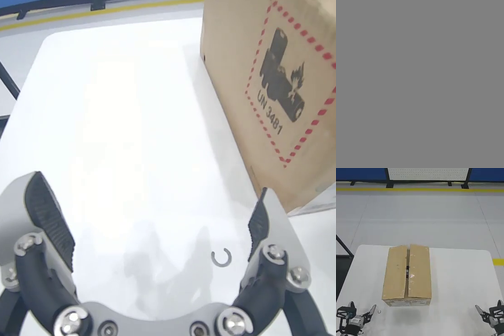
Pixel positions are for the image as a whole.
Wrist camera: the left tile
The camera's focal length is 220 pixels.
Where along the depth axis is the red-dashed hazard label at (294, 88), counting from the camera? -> 15.4 cm.
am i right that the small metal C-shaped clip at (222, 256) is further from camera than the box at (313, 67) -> Yep.
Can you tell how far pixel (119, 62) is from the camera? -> 38.0 cm.
